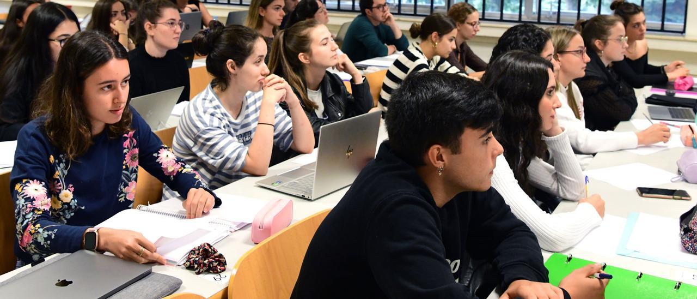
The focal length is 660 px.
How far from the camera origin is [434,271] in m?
1.17

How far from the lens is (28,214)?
65.8 inches

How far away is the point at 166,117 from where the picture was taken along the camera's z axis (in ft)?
9.35

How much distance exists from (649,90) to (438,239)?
3.56m

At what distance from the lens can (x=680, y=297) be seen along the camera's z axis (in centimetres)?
146

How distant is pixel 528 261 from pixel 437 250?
0.36 metres

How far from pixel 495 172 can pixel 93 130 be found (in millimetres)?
1126

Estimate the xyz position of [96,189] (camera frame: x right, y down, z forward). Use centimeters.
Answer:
(-72, 12, 190)

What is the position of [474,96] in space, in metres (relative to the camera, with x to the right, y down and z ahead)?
(0.25, -0.10, 1.29)

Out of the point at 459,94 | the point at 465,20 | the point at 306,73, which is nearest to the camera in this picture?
the point at 459,94

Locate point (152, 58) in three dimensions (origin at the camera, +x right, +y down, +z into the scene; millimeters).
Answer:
(-1085, -501, 3654)

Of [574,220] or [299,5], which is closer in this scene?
[574,220]

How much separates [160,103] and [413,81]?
171cm

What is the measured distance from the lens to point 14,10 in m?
3.58

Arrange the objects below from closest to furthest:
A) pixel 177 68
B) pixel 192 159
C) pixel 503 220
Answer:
pixel 503 220
pixel 192 159
pixel 177 68

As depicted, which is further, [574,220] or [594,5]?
[594,5]

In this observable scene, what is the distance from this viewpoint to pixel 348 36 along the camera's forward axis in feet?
19.5

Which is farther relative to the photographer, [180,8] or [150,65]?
[180,8]

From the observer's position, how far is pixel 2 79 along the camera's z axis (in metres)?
2.83

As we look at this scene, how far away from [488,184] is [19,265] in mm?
1345

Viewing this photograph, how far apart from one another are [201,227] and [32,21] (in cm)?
158

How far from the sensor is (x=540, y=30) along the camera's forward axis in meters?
3.13

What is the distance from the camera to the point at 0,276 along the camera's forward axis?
4.98ft
